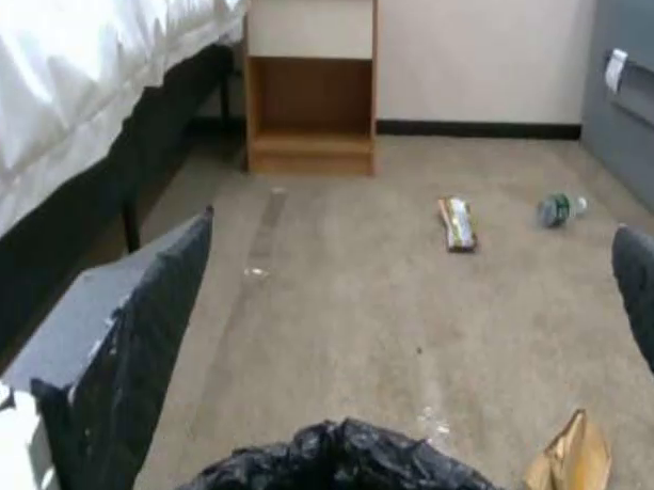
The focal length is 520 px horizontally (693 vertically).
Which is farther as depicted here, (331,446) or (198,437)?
(198,437)

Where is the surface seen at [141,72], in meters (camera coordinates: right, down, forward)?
(-0.287, -0.202, 0.837)

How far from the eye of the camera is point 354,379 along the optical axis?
2.941ft

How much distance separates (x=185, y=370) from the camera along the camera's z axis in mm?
925

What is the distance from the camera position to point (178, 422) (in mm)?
831

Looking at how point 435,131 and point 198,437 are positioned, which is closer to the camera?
point 198,437

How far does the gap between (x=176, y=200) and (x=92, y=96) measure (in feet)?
2.858

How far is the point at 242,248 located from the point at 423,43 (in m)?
1.013

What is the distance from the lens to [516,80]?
1.928 m

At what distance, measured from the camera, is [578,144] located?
1.925m

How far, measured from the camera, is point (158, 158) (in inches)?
43.63

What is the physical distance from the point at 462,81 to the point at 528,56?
10.09 inches

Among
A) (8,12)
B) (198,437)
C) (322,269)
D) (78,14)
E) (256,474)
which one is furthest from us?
(322,269)

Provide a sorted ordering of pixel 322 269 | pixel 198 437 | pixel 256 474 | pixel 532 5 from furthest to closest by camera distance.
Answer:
pixel 532 5 > pixel 322 269 > pixel 198 437 > pixel 256 474

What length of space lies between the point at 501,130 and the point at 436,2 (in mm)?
446

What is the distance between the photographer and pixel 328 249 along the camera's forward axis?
1271 millimetres

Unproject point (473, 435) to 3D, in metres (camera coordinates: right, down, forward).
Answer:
(0.225, 0.219, 0.791)

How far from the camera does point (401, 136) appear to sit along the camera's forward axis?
77.33 inches

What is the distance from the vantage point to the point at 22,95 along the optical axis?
0.528 meters

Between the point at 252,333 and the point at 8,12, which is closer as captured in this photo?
the point at 8,12

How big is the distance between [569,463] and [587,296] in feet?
1.649

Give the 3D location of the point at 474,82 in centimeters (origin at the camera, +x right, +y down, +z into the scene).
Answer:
(55.7, -46.0, 193.7)

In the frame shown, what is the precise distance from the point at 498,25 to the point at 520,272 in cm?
98.1
